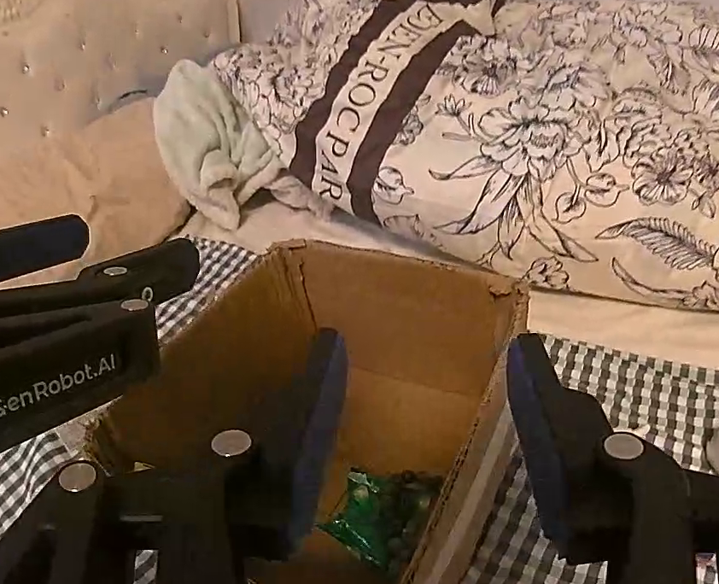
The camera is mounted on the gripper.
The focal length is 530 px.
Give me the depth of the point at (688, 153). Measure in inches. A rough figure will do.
Somewhere near 19in.
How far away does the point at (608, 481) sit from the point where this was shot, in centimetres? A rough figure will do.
Close to 7cm.
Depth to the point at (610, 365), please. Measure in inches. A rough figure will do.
It's 19in away.
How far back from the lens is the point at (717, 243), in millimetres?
Roughly 464mm from the viewpoint.
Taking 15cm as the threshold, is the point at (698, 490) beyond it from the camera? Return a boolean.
false
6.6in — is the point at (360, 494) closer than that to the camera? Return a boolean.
false
